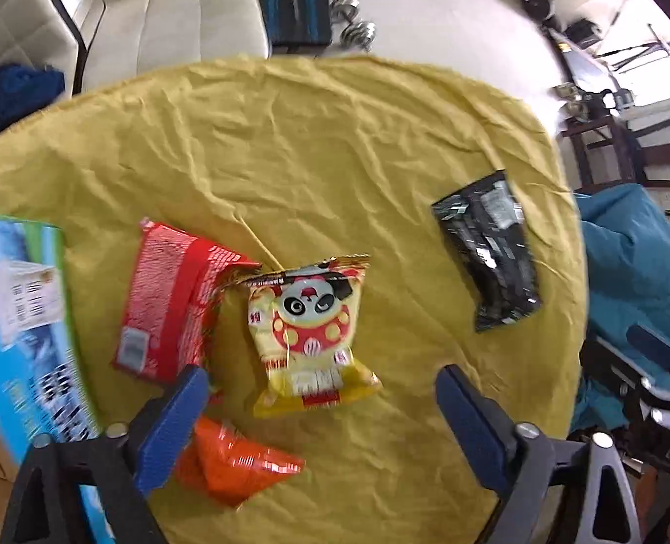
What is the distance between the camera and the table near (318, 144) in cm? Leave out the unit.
20.7

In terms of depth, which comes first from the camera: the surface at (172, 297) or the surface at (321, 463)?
surface at (172, 297)

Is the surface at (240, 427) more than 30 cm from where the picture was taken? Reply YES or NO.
NO

